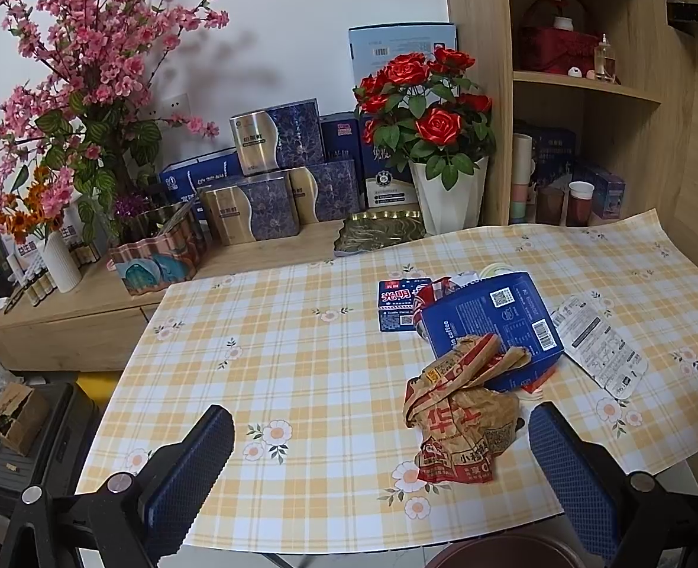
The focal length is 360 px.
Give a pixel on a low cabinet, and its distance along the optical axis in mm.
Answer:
(97, 299), 877 mm

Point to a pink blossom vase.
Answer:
(85, 86)

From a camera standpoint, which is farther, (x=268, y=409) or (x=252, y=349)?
(x=252, y=349)

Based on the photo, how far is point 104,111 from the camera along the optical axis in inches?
28.63

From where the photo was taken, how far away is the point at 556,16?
652 millimetres

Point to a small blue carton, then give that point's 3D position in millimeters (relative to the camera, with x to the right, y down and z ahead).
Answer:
(401, 305), at (78, 31, 535)

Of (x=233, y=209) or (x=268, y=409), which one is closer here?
(x=268, y=409)

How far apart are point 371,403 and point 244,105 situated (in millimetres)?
894

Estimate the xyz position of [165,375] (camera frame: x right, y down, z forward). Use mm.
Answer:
(-306, 146, 534)

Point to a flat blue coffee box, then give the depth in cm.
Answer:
(493, 323), 41.9 cm

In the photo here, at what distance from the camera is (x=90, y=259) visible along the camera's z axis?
1.082 metres

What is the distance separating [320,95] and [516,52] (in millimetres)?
557

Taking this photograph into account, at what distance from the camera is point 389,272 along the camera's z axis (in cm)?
68.2

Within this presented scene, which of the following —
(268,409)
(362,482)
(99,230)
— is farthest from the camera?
(99,230)

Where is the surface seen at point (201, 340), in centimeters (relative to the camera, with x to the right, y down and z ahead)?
(-26.0, 9.6, 59.6)

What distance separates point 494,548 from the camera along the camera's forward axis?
420 mm

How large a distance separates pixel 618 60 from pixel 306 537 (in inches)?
46.31

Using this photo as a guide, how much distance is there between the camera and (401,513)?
1.043ft

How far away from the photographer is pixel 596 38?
0.606m

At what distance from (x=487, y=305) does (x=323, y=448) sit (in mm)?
265

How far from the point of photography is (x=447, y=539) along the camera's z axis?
0.932ft

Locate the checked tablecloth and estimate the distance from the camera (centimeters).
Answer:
(286, 358), 53.4 centimeters

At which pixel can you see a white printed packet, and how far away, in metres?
(600, 343), 0.431 metres
